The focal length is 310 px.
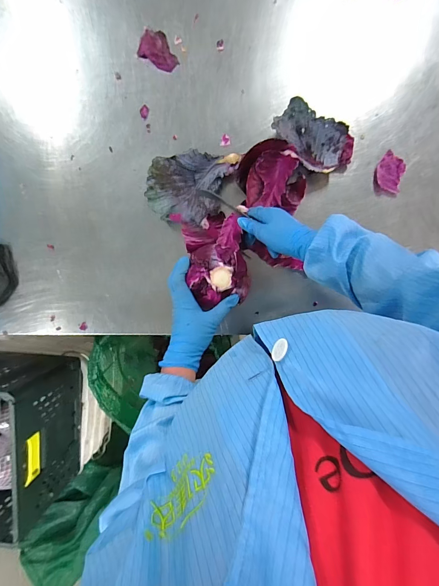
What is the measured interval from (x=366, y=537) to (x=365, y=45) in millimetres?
766

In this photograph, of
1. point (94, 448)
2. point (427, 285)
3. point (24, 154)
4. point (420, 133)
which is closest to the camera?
point (427, 285)

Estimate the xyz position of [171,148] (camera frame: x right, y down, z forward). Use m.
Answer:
(-0.096, -0.291, 0.620)

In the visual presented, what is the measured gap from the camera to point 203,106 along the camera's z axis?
1.997 feet

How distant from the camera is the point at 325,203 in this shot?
60.4 centimetres

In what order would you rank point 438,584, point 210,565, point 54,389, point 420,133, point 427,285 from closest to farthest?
point 438,584, point 210,565, point 427,285, point 420,133, point 54,389

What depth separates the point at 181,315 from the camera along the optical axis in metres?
0.493

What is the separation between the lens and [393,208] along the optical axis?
1.946ft

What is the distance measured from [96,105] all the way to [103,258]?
31.2cm

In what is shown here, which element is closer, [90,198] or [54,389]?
[90,198]

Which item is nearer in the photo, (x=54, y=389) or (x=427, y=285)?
(x=427, y=285)

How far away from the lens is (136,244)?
2.112ft

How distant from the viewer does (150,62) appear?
0.615 metres

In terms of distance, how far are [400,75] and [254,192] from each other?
346 mm

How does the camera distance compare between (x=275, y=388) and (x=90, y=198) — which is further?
(x=90, y=198)

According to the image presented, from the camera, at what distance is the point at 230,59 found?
596 millimetres

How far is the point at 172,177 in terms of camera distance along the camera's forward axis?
1.959 ft

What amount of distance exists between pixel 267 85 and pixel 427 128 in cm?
31.0

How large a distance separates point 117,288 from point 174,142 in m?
0.321

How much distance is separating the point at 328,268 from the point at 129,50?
0.588 metres

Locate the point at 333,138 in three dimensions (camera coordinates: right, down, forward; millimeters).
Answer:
(214, -290, 579)

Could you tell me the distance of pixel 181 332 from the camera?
48.8cm

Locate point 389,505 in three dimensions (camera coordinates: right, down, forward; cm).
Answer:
(9.3, 11.6, 16.9)
